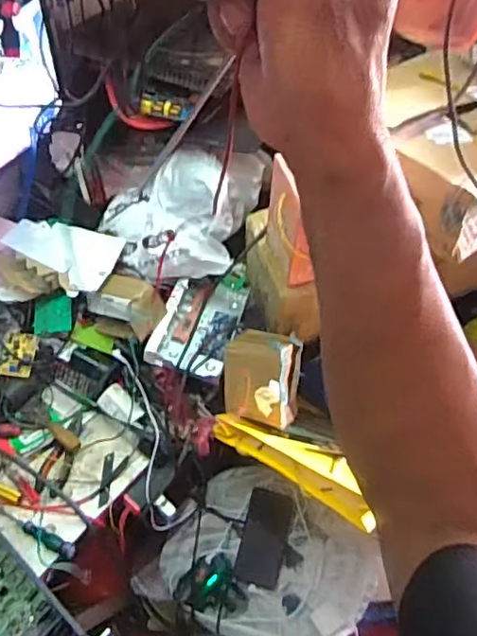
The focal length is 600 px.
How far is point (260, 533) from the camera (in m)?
1.058
